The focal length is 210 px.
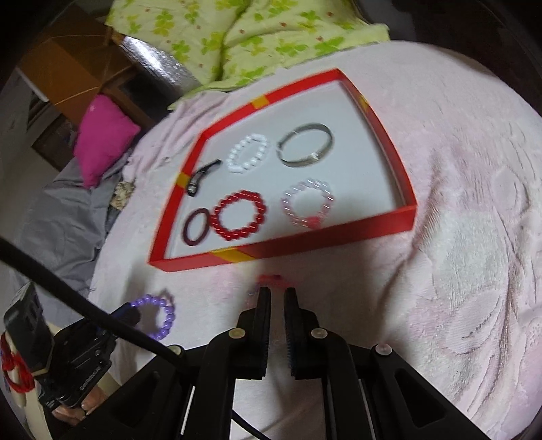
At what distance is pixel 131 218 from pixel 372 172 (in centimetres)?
52.6

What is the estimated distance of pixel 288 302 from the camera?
9.9 centimetres

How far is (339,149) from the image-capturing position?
179 mm

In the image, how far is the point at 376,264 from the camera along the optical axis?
12.4cm

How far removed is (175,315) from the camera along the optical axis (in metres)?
0.201

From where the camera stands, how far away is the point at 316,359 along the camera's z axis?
0.067 m

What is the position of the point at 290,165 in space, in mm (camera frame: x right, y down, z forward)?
(16, -73, 196)

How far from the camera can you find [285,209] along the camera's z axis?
0.177 m

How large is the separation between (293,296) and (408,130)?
20.0cm

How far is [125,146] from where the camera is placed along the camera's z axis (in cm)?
64.1

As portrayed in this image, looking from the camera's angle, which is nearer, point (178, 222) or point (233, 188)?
point (233, 188)

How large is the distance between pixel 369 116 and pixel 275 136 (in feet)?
0.394

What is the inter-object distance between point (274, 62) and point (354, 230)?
631 mm

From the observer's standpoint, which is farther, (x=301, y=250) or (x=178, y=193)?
(x=178, y=193)

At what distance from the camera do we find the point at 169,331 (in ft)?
0.642

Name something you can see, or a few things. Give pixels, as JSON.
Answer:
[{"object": "purple bracelet", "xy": [161, 314]}, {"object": "pink-and-clear bead bracelet", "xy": [313, 222]}]

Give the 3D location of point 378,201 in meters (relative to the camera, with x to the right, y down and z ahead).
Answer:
(0.078, -0.027, 0.140)

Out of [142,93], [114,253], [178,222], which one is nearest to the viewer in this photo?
[178,222]
